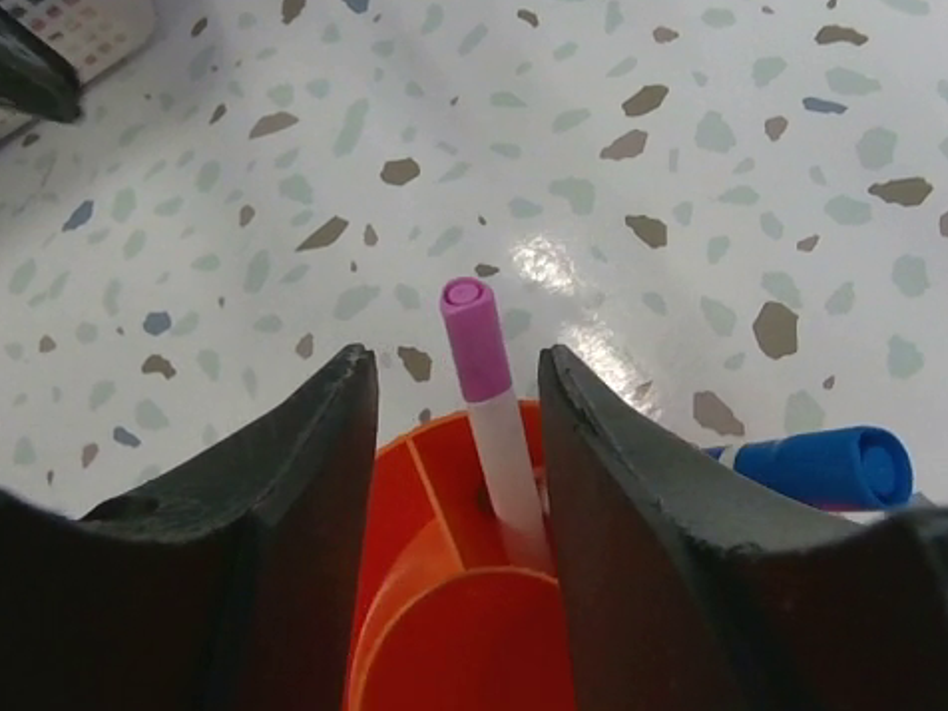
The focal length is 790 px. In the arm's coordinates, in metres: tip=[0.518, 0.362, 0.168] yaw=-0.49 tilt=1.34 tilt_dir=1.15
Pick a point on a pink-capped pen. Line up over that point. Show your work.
Pink-capped pen: at (482, 379)
Spot straight below the gripper: (513, 423)
Offset right in the picture: about -0.004 m
Offset up in the picture: about 0.008 m
Picture right, in the arm's axes = (cos(yaw), sin(yaw)) = (cos(-0.49), sin(-0.49)) = (0.882, -0.471)
Picture up, in the arm's axes = (-sin(yaw), cos(yaw)) = (0.471, 0.882)
Move = offset right * picture right + offset up * picture up = -0.004 * (0.882, -0.471) + 0.008 * (0.471, 0.882) = (0.000, 0.009) m
Target = tip + move = (0.518, 0.362) + (0.000, 0.009) = (0.518, 0.371) m
Length of the move = sqrt(0.000^2 + 0.009^2) = 0.009 m
Lined up to begin with (within 0.02 m)? 0.009 < 0.02, so yes
